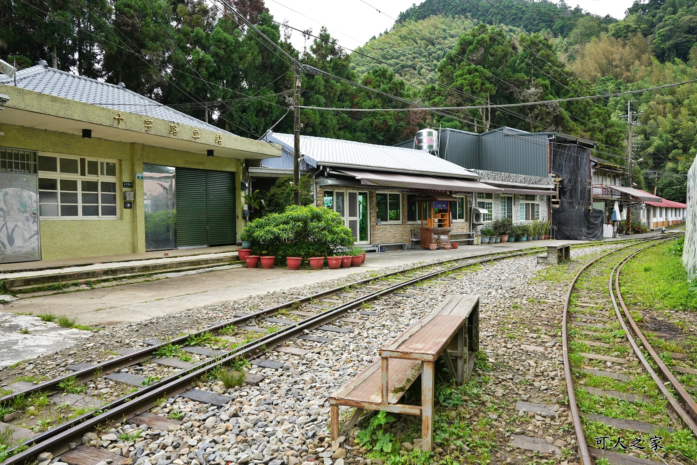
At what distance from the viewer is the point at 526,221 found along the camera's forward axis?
28281mm

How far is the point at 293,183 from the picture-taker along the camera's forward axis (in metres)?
15.1

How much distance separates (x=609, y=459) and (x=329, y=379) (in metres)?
2.50

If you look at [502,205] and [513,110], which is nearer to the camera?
[502,205]

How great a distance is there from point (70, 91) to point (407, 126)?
3040 cm

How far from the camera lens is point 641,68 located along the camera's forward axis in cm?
6119

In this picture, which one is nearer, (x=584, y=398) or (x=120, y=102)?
(x=584, y=398)

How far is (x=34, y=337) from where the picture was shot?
5930 mm

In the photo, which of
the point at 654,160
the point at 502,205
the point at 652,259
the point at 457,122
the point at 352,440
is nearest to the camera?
the point at 352,440

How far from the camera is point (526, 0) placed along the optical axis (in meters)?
59.9

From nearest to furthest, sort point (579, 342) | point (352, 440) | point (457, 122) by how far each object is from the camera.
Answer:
point (352, 440)
point (579, 342)
point (457, 122)

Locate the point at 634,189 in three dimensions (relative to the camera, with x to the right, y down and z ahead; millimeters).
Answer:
(26649, -3972, 41812)

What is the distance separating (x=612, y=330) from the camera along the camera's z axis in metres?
6.49

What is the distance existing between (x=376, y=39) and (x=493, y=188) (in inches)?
1673

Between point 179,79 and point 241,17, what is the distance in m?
16.2

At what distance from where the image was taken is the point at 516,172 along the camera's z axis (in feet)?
98.8

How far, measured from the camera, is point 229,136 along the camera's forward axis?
1392cm

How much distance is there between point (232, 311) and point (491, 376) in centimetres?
441

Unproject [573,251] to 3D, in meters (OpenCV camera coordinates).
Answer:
(10.13, 0.86, 20.19)

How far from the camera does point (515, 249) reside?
62.6 feet

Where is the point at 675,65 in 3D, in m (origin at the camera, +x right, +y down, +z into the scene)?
(43.34, -22.15, 59.50)

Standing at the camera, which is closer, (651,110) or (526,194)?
(526,194)

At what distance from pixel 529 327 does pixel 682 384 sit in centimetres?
236
